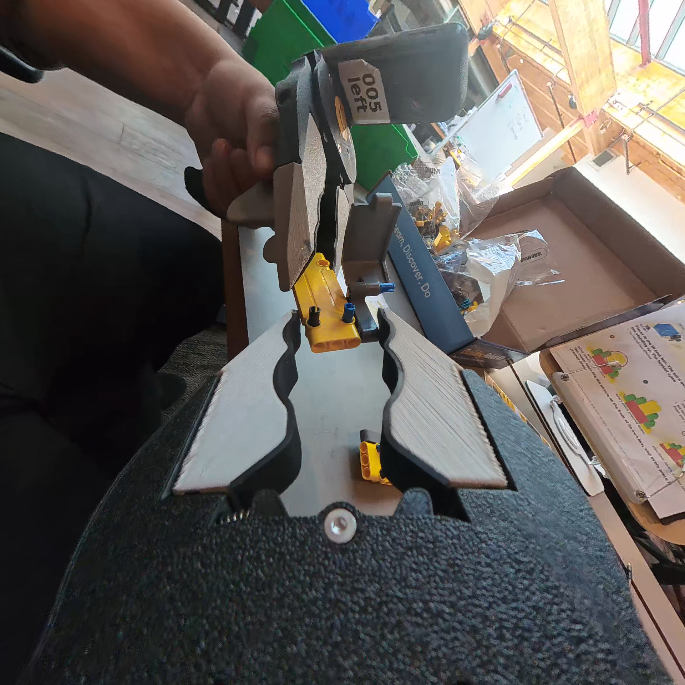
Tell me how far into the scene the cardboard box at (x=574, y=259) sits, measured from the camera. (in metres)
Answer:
around 0.536 metres
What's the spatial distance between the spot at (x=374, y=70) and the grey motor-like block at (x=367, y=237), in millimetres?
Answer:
around 129 millimetres
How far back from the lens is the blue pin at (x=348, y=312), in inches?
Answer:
around 5.2 inches
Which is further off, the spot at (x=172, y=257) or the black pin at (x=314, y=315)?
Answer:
the spot at (x=172, y=257)
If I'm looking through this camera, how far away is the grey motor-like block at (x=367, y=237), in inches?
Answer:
around 5.5 inches
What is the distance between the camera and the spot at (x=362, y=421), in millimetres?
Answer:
around 224 millimetres
